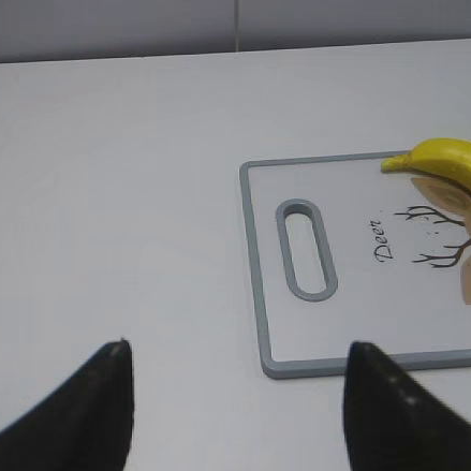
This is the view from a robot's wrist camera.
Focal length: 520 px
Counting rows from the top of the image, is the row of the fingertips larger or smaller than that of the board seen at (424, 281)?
larger
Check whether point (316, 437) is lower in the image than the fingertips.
yes
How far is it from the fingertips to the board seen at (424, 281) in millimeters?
around 329 mm
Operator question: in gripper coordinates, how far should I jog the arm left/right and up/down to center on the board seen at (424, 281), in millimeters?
149 mm right; 101 mm down
